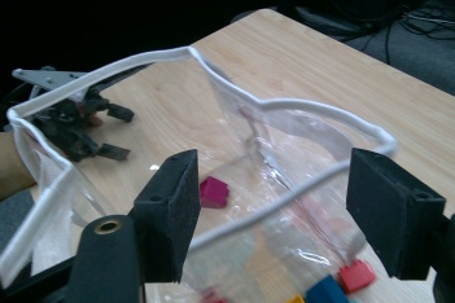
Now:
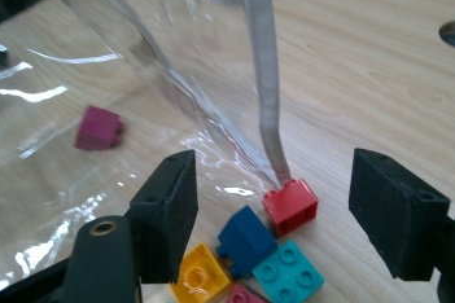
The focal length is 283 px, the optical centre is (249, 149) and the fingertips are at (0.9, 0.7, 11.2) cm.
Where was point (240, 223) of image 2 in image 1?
[326, 286]
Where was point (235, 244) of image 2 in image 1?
[321, 299]
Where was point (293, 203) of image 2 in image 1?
[359, 277]
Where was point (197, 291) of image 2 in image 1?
out of view
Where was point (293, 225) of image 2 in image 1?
[355, 289]
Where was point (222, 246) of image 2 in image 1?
[309, 298]
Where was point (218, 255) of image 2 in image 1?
out of view
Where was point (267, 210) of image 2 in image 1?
[342, 279]
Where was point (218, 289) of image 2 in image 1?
out of view
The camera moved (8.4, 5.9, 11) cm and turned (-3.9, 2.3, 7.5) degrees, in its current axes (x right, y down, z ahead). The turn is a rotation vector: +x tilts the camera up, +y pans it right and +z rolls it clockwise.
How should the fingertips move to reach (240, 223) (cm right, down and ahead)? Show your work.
Match in image 1: (326, 286)
Lens distortion: small
Without the rotation = (326, 286) rotated by (3.9, -2.3, -7.5) degrees = (327, 252)
Disparity in x = 327 - 240 = 87 px
Pixels from centre = 327 - 249 = 78 px
Depth = (focal length × move right - pixels from centre × move ahead) / disparity = (283 × 8.4 - 78 × 11) / 87 = (2377.2 - 858) / 87 = 1519.2 / 87 = 17.5 cm
Right of the camera = (x - centre x) × depth / focal length = (240 - 249) × 17.5 / 283 = -0.6 cm
Down from the camera = (y - centre y) × depth / focal length = (223 - 149) × 17.5 / 283 = 4.6 cm
Offset = (right, down, depth) - fingertips = (-0.6, 4.6, 17.5) - (0.9, 0.7, 11.2) = (-1.5, 3.9, 6.3) cm
If I closed now, would that point be between the fingertips? no
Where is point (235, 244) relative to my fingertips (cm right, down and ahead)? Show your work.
Match in image 1: (321, 299)
Lens distortion: small
Without the rotation = (321, 299) rotated by (3.9, -2.3, -7.5) degrees = (324, 264)
Disparity in x = 324 - 235 = 89 px
Pixels from centre = 324 - 249 = 75 px
Depth = (focal length × move right - pixels from centre × move ahead) / disparity = (283 × 8.4 - 75 × 11) / 89 = (2377.2 - 825) / 89 = 1552.2 / 89 = 17.4 cm
Right of the camera = (x - centre x) × depth / focal length = (235 - 249) × 17.4 / 283 = -0.9 cm
Down from the camera = (y - centre y) × depth / focal length = (244 - 149) × 17.4 / 283 = 5.8 cm
Offset = (right, down, depth) - fingertips = (-0.9, 5.8, 17.4) - (0.9, 0.7, 11.2) = (-1.8, 5.1, 6.2) cm
If I closed now, would that point be between the fingertips? no
